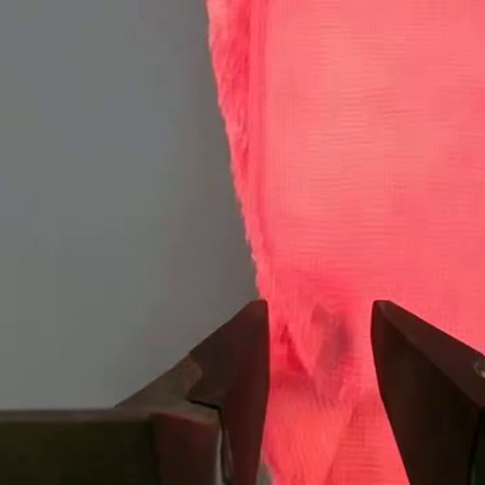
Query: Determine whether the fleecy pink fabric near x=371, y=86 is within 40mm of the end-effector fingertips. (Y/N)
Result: N
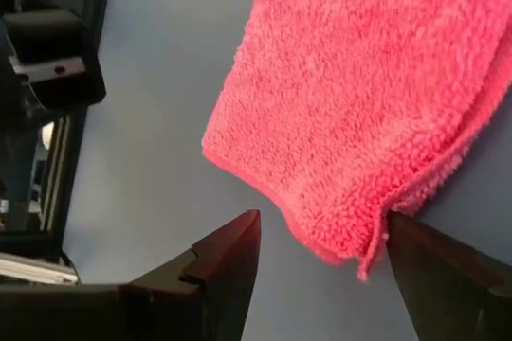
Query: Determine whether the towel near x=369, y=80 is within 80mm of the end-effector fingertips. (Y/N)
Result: Y
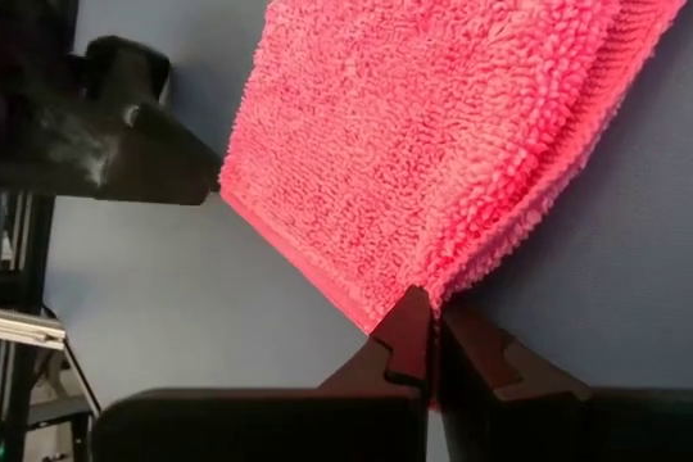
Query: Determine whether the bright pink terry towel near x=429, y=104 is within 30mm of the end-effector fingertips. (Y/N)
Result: N
